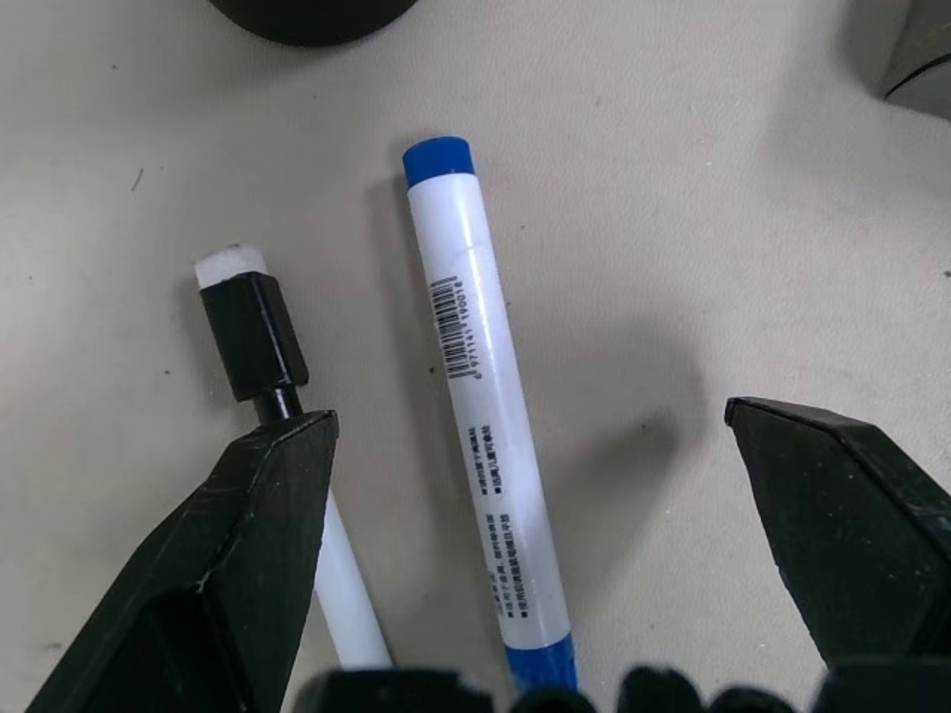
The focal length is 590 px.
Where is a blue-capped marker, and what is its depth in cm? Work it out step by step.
Location: (483, 418)
Edges: (457, 423), (527, 408)
Apparent span = √((527 − 457)² + (423 − 408)²) = 72 px
Actual span ≈ 1.3 cm
Distance from the camera = focal length × actual span / apparent span = 590 × 1.3 / 72 = 10.7 cm
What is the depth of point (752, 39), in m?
0.113
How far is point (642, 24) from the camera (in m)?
0.115
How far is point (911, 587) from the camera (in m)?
0.063
